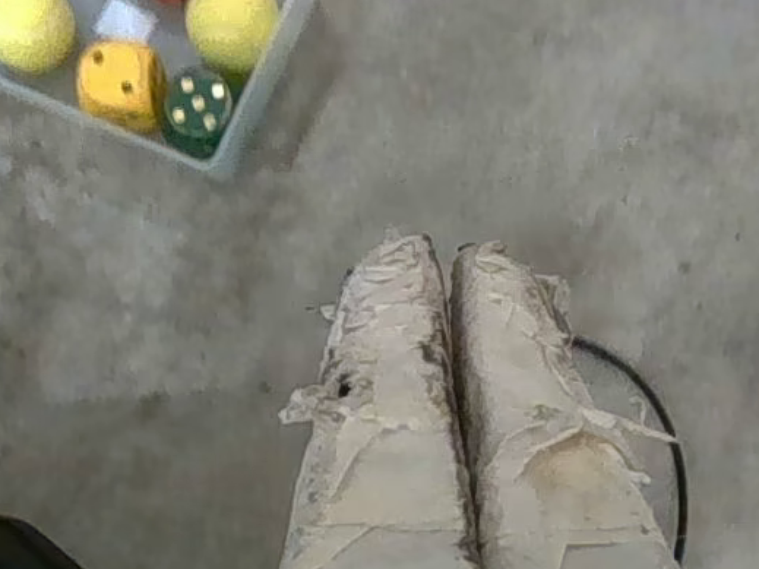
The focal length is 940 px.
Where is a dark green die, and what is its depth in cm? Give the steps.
Position in the image: (193, 117)
Opposite edges: (177, 148), (211, 70)
Span in the image = √((211 - 177)² + (148 - 70)²) = 85 px
Real span ≈ 5.7 cm
Distance from the camera = focal length × real span / span in the image = 940 × 5.7 / 85 = 63.0 cm
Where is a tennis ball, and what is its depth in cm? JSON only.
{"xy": [25, 12], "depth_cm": 64.0}
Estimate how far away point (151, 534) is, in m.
0.649
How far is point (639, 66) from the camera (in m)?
0.665
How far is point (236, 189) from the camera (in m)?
0.676
